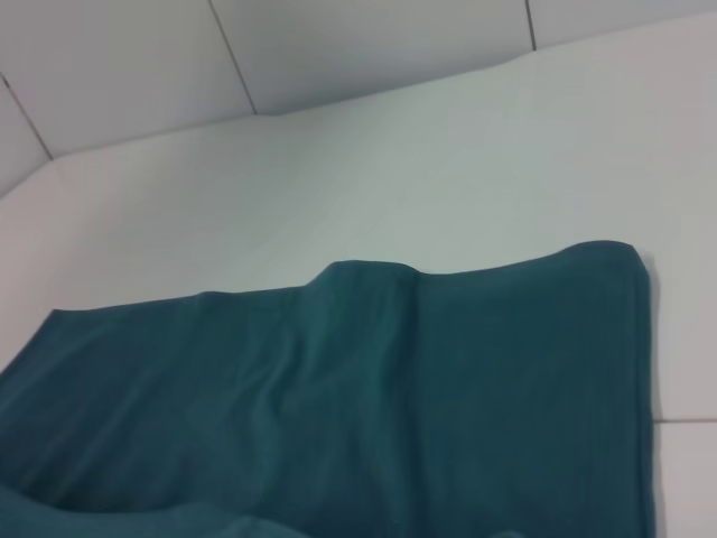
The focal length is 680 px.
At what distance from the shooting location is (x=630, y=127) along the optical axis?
626 mm

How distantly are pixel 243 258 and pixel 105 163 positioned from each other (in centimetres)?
51.5

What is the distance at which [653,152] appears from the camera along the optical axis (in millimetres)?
575

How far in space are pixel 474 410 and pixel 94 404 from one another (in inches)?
11.32

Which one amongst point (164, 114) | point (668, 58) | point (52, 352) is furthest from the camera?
point (164, 114)

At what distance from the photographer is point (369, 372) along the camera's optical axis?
44.3 cm

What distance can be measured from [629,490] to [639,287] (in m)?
0.150

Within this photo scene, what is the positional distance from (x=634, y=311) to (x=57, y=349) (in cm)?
46.8

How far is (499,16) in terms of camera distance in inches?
33.58

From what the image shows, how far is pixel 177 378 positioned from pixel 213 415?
6.3 cm

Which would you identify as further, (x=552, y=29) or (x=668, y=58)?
(x=552, y=29)

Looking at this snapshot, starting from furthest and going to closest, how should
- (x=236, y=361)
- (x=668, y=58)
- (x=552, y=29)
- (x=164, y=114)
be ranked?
1. (x=164, y=114)
2. (x=552, y=29)
3. (x=668, y=58)
4. (x=236, y=361)

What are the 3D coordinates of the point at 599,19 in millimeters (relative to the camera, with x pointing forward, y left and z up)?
(827, -284, 305)

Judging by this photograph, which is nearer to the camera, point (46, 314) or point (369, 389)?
point (369, 389)

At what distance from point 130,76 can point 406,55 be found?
0.420 metres

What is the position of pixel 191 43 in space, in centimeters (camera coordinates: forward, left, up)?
(96.6, 24.5, 32.4)

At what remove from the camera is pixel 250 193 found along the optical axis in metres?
0.785

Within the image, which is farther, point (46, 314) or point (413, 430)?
point (46, 314)

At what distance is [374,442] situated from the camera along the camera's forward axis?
39.3 centimetres

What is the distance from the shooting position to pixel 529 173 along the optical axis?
2.023 feet

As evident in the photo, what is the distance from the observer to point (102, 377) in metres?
0.535

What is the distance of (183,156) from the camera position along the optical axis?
3.180 ft

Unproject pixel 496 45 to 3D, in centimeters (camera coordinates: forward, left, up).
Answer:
(87.4, -16.9, 29.1)
